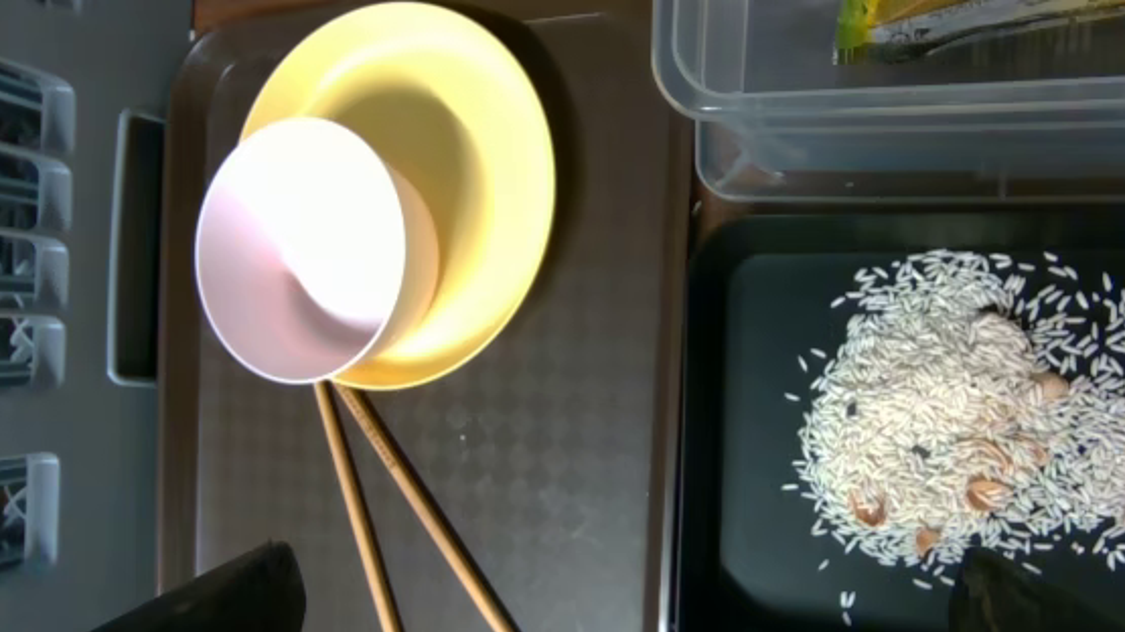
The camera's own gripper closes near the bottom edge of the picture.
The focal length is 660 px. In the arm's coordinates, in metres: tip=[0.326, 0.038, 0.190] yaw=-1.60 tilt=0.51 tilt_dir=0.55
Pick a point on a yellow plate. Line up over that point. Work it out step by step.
Yellow plate: at (402, 71)
Where the gripper would land: (756, 441)
Offset right in the picture ≈ -0.174 m
Offset up in the picture ≈ 0.179 m
Picture right, in the arm's axes = (cos(yaw), sin(yaw)) = (cos(-1.60), sin(-1.60)) = (-0.029, -1.000)
Picture up, in the arm's axes = (-sin(yaw), cos(yaw)) = (1.000, -0.029)
Move = offset right · picture right + offset up · picture up = -0.174 · (-0.029, -1.000) + 0.179 · (1.000, -0.029) = (0.184, 0.169) m
New position = tip + move = (0.326, 0.038) + (0.184, 0.169) = (0.510, 0.207) m
Distance to move = √(0.184² + 0.169²) = 0.250 m
Lined up already (within 0.02 m)? 0.250 ≥ 0.02, so no
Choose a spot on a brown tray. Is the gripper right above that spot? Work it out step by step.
Brown tray: at (536, 434)
Where the gripper would land: (756, 441)
Offset right in the picture ≈ -0.104 m
Offset up in the picture ≈ 0.000 m
Picture right, in the arm's axes = (cos(yaw), sin(yaw)) = (cos(-1.60), sin(-1.60)) = (-0.029, -1.000)
Picture up, in the arm's axes = (-sin(yaw), cos(yaw)) = (1.000, -0.029)
Move = offset right · picture right + offset up · picture up = -0.104 · (-0.029, -1.000) + 0.000 · (1.000, -0.029) = (0.003, 0.104) m
New position = tip + move = (0.326, 0.038) + (0.003, 0.104) = (0.329, 0.142) m
Distance to move = √(0.003² + 0.104²) = 0.104 m
Lined up (within 0.02 m)? 0.104 ≥ 0.02, so no
